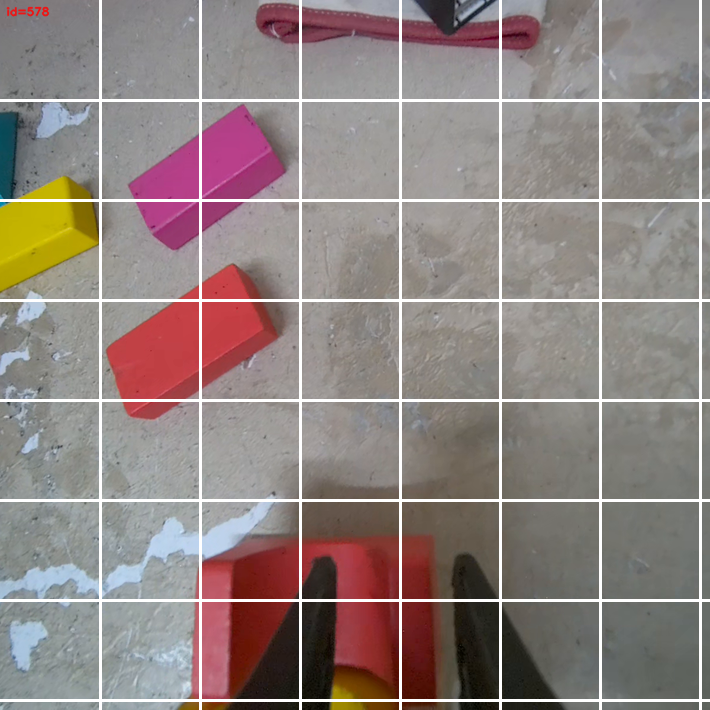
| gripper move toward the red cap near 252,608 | left 4 cm; down 2 cm; forward 0 cm |
